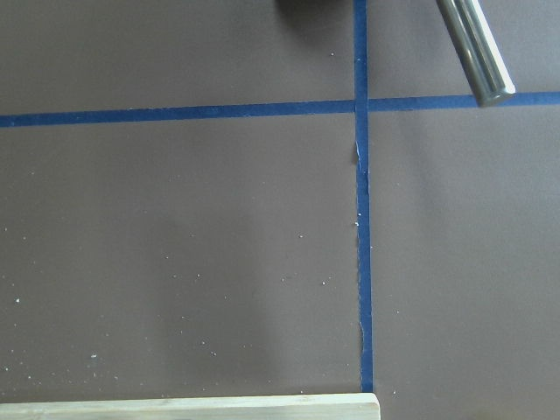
the spot at [278, 70] depth (m) ... 0.326
the spot at [486, 199] distance from viewpoint (m) ... 0.327
camera depth of the spot at [539, 114] (m) ... 0.321
estimated 3D distance, the spot at [368, 224] to the spot at [431, 276] (m) ... 0.067
sensor-to-spot at [343, 191] distance (m) ... 0.330
the spot at [368, 224] z-depth (m) ... 0.331
measured distance the spot at [486, 199] to the spot at [539, 114] (m) ... 0.079
